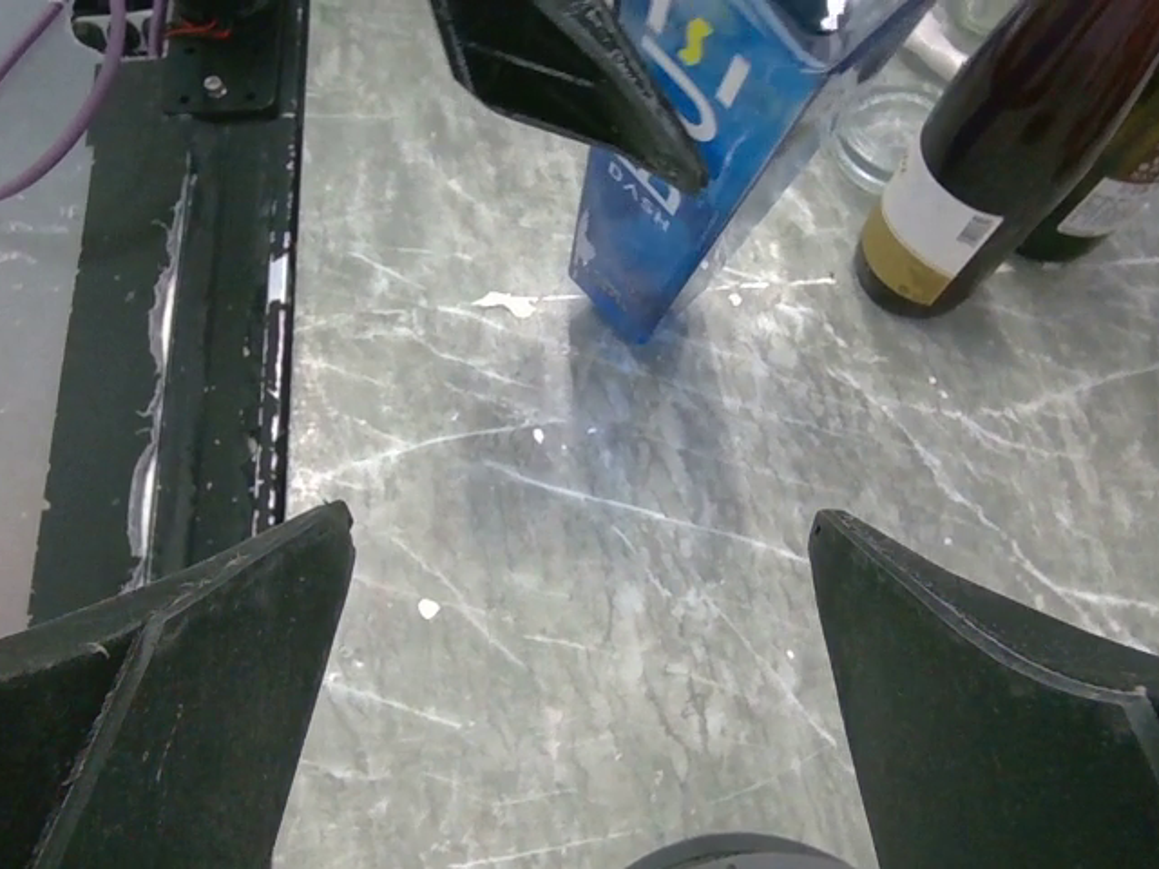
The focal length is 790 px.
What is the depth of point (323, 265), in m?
0.458
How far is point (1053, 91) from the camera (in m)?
0.310
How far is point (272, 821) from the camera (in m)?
0.118
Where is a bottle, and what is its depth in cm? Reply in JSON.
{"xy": [1042, 91], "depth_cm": 31.2}
